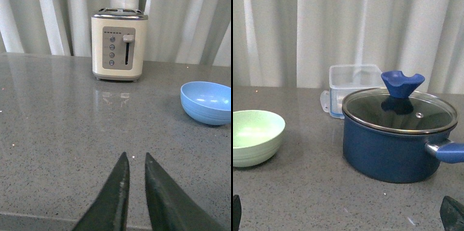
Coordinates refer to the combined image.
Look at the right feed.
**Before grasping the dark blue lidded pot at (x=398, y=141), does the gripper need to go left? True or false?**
false

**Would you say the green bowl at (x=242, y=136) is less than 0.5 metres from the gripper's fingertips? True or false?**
true

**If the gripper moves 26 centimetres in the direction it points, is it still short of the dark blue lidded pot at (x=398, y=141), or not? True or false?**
false

